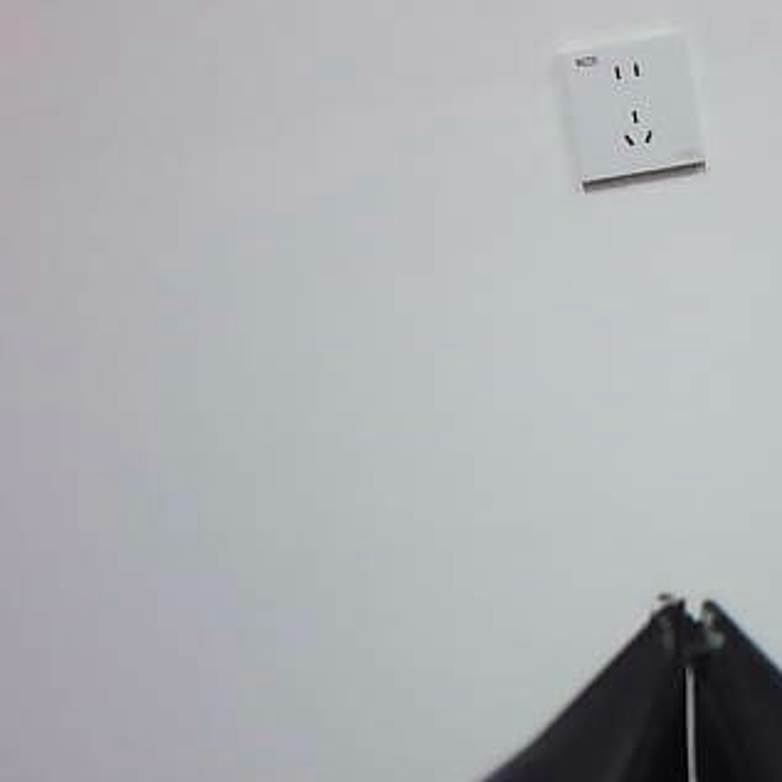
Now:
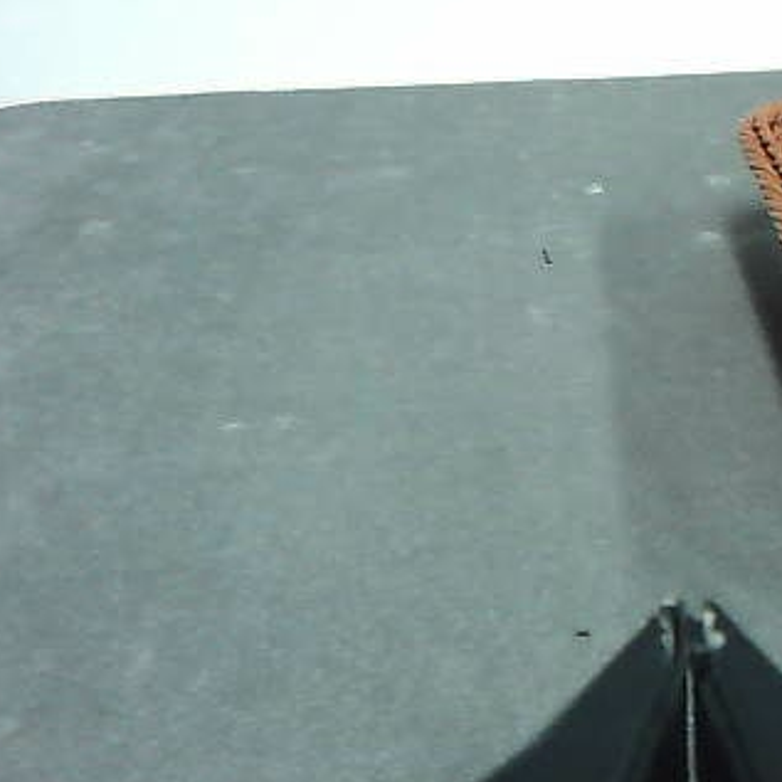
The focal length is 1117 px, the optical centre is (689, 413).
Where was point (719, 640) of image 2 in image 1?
on the gripper
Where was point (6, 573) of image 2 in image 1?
out of view
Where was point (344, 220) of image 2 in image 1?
out of view
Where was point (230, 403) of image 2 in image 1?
out of view
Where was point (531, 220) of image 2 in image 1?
out of view
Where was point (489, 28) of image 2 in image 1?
hidden
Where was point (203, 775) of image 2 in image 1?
out of view
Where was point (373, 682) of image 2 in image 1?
out of view
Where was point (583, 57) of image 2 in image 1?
hidden
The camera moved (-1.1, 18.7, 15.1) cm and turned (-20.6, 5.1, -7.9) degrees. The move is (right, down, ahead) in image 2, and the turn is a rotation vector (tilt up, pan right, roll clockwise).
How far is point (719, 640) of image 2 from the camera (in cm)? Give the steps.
Same point in image 1: it moves with the camera, so can't triangulate
Depth by eye ≈ 11.8 cm
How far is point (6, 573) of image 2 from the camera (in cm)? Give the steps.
Same point in image 1: out of view, so can't triangulate
Depth by eye ≈ 32.6 cm
